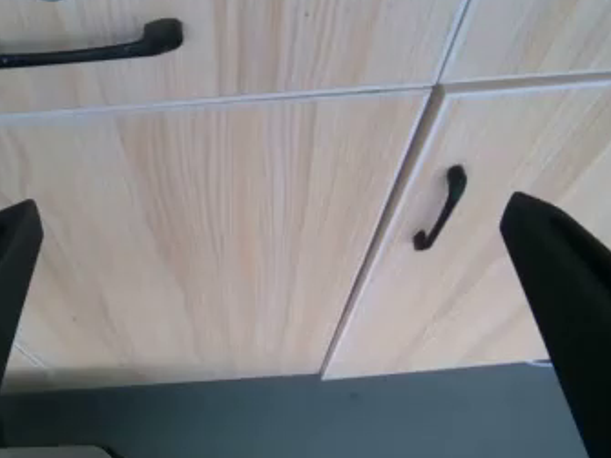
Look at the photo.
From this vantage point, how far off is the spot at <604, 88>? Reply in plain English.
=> Looking through the camera, the spot at <604, 88> is about 48.7 cm away.
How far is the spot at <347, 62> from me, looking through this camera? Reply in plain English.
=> From the viewpoint of this photo, the spot at <347, 62> is 39.9 cm away.
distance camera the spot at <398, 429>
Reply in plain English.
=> The camera depth at the spot at <398, 429> is 109.3 cm.
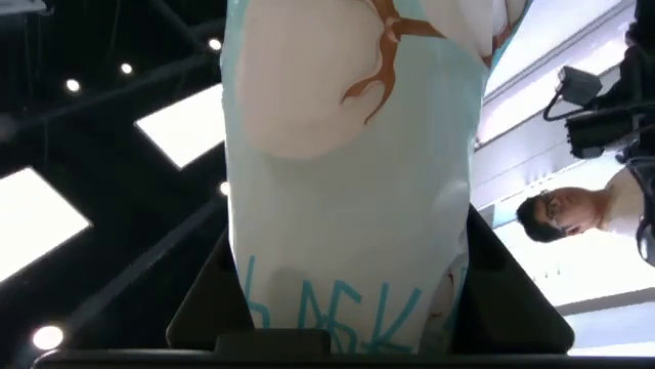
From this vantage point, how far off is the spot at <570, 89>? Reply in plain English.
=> Looking through the camera, the spot at <570, 89> is about 42.7 cm away.
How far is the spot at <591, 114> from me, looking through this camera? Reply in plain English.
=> From the viewpoint of this photo, the spot at <591, 114> is 43.8 cm away.
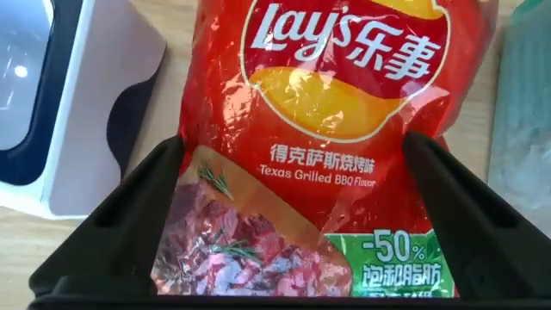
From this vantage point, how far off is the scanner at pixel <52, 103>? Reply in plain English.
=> Looking through the camera, the scanner at pixel <52, 103> is about 11.6 cm away.
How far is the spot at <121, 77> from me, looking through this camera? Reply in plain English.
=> From the viewpoint of this photo, the spot at <121, 77> is 14.2 cm away.
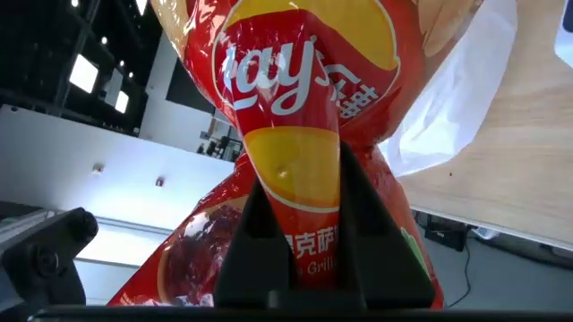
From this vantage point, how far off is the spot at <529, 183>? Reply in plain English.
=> Looking through the camera, the spot at <529, 183> is about 26.7 cm away.
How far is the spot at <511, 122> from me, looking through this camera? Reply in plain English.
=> From the viewpoint of this photo, the spot at <511, 122> is 29.5 cm away.
